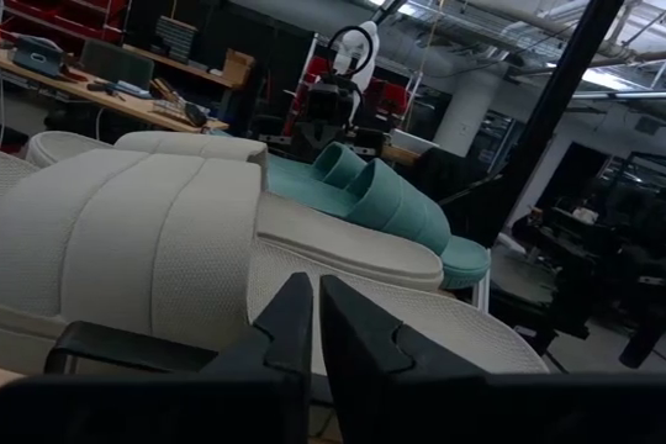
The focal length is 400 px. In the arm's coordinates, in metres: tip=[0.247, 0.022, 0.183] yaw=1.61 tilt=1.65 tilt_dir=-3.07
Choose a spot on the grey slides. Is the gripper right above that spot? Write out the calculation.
Grey slides: at (128, 234)
Spot straight below the gripper: (285, 362)
Error right in the picture ≈ -0.053 m
Error up in the picture ≈ 0.003 m
Picture right, in the arm's axes = (cos(yaw), sin(yaw)) = (cos(1.61), sin(1.61)) = (-0.039, 0.999)
Picture up, in the arm's axes = (-sin(yaw), cos(yaw)) = (-0.999, -0.039)
Move = error right × picture right + error up × picture up = -0.053 × (-0.039, 0.999) + 0.003 × (-0.999, -0.039) = (-0.001, -0.053) m
Target = tip + move = (0.247, 0.022) + (-0.001, -0.053) = (0.246, -0.031) m
Length of the move = √((-0.001)² + (-0.053)²) = 0.053 m
Lined up (within 0.02 m)? 0.053 ≥ 0.02, so no
